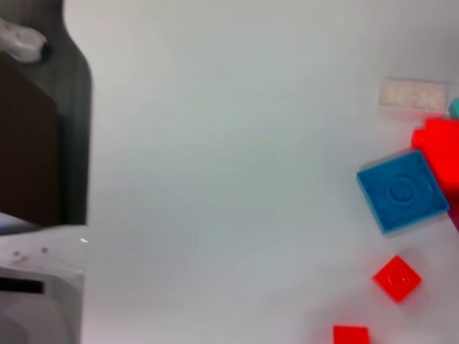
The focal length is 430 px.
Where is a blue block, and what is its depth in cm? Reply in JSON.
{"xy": [401, 189], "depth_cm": 20.9}
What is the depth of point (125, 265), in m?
0.231
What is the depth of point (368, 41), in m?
0.239
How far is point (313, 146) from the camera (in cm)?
22.9
